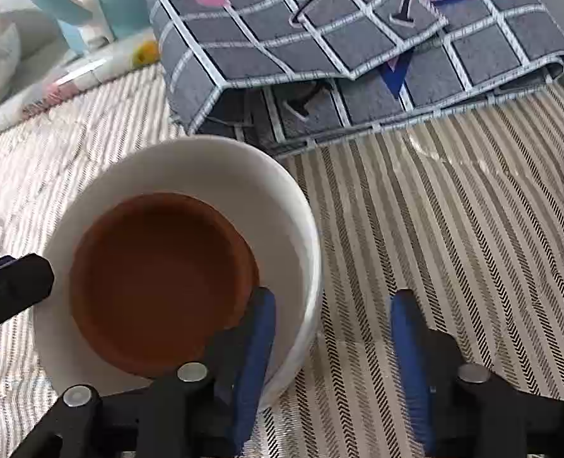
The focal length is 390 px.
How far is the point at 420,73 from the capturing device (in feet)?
0.697

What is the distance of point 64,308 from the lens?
5.67 inches

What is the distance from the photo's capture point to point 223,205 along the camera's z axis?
0.537 feet

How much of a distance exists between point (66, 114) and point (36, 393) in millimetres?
245

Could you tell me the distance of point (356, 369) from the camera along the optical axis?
0.155 m

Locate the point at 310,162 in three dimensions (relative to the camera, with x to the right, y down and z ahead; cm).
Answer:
(1.6, -3.7, 21.5)

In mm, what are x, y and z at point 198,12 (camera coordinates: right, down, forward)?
(-59, -139, 222)

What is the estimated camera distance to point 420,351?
0.086 meters

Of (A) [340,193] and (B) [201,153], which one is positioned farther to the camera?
(A) [340,193]

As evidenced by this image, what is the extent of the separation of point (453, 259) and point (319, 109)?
0.376 ft

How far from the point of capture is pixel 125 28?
310mm

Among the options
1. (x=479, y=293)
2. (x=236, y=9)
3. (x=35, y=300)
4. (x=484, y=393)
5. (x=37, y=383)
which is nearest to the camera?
(x=484, y=393)

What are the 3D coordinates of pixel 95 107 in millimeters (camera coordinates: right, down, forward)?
(-168, -103, 304)

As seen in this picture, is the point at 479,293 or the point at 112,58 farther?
the point at 112,58

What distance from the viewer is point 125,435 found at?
0.072m

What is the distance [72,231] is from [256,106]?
0.126 m

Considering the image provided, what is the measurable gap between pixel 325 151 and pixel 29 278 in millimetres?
164

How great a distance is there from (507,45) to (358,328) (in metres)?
0.185

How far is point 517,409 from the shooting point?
0.200 ft

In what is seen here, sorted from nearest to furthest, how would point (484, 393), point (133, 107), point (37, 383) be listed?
point (484, 393), point (37, 383), point (133, 107)

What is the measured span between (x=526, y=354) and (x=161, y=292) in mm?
154

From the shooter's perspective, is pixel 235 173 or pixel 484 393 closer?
pixel 484 393

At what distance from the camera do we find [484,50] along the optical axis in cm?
19.4
